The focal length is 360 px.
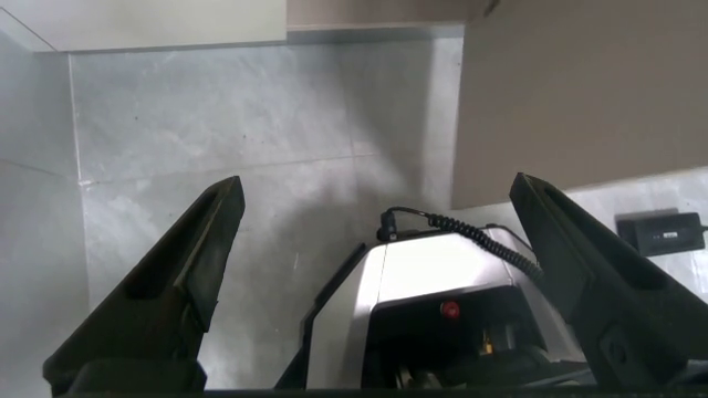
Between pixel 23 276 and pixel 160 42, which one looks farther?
pixel 160 42

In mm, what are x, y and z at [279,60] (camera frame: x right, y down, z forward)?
(-167, -333, 799)

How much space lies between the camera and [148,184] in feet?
2.383

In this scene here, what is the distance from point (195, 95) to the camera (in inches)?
29.99

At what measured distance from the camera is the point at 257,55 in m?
0.791

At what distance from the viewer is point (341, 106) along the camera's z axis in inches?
32.11

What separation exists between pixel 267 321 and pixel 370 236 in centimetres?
28.2

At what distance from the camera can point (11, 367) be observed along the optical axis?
0.496 metres

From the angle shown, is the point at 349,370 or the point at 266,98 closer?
the point at 349,370

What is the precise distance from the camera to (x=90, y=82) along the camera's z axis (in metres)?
0.721

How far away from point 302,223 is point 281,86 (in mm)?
310

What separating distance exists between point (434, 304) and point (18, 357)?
61.4 cm

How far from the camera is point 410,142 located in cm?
83.6

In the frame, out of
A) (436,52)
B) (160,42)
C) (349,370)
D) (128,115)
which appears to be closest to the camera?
(349,370)

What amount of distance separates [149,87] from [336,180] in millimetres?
441

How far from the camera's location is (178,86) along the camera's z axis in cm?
75.7

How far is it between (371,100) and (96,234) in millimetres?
638

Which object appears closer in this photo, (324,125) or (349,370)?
(349,370)

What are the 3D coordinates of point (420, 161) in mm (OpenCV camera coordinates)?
(156, -107, 835)

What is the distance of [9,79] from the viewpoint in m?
0.547

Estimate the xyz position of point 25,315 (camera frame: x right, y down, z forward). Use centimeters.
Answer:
(-49.4, 16.1, 53.1)

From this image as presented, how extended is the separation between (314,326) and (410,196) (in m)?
0.403

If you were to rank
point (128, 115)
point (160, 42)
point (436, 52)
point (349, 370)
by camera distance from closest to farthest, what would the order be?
point (349, 370)
point (160, 42)
point (128, 115)
point (436, 52)
